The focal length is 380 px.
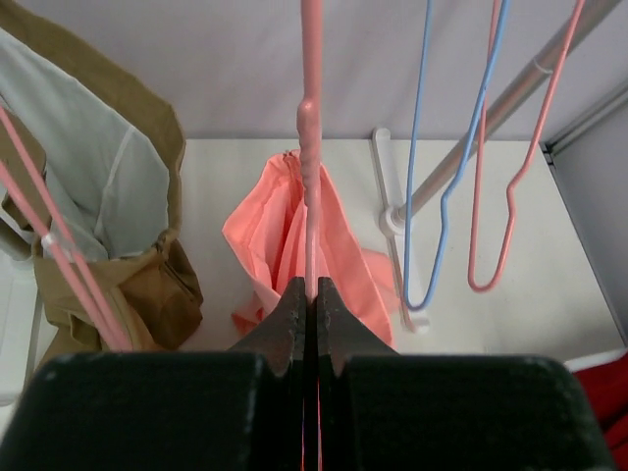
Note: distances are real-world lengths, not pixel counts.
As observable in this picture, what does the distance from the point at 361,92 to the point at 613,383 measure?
1.836ft

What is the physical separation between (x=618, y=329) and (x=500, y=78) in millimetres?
500

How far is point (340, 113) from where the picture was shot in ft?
2.13

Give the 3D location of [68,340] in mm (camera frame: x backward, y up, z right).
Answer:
(-469, -132, -301)

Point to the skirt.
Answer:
(279, 235)

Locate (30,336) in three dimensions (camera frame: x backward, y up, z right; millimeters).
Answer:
(-478, -128, -353)

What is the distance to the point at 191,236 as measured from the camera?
1.908 feet

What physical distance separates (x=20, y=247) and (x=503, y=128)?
835 millimetres

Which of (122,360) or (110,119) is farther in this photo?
(110,119)

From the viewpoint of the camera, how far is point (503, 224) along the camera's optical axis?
720 millimetres

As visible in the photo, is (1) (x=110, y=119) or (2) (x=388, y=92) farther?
(2) (x=388, y=92)

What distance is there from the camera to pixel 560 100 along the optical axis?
0.71 metres

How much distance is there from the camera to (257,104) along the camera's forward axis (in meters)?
0.60

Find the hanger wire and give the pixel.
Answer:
(311,147)

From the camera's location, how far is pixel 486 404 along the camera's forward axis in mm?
32

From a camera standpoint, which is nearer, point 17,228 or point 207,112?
point 17,228

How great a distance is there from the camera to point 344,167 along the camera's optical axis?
69.3 cm

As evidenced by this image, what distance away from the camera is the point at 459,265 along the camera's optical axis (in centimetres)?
66.3

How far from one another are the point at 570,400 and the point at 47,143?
498mm
